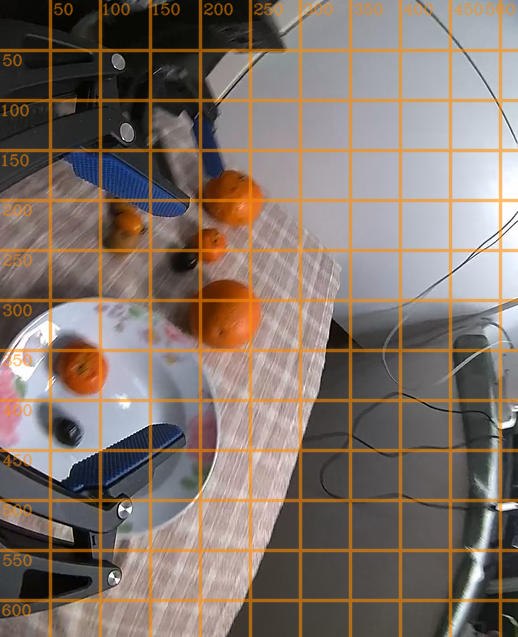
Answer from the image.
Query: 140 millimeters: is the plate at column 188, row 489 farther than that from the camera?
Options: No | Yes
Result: Yes
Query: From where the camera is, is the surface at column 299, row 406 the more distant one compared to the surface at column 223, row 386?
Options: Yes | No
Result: Yes
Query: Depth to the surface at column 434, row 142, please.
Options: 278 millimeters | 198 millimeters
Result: 278 millimeters
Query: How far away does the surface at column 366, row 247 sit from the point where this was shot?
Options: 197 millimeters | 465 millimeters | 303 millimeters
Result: 465 millimeters
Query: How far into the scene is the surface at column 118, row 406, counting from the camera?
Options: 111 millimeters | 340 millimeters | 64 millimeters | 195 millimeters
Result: 195 millimeters
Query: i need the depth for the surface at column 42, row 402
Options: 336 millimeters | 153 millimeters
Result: 153 millimeters
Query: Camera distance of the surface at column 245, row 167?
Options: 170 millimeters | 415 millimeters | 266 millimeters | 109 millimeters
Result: 415 millimeters
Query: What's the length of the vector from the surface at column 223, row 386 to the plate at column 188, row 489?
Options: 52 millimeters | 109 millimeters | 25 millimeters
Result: 109 millimeters
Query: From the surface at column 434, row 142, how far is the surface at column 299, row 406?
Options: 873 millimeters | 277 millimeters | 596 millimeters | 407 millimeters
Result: 407 millimeters
